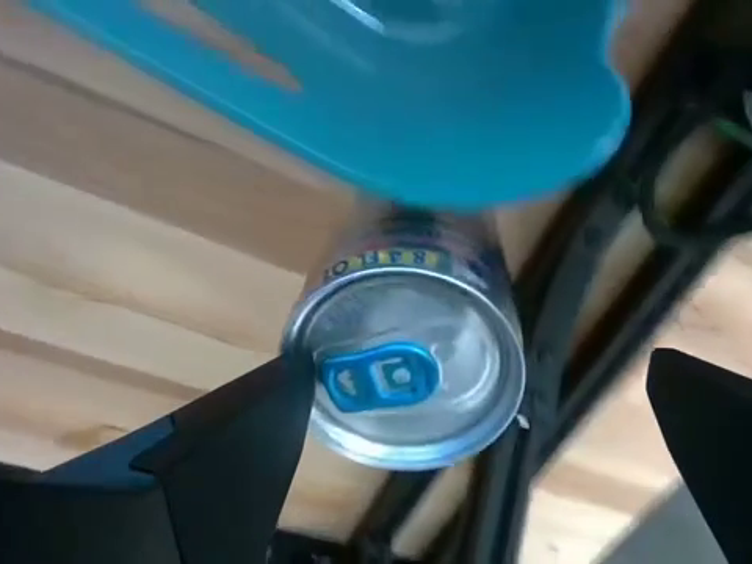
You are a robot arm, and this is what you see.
<question>Side of the blue-tab can @ (403, 365) with respect to the end effector: left or right? Answer in JSON.</question>
<answer>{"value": "left"}</answer>
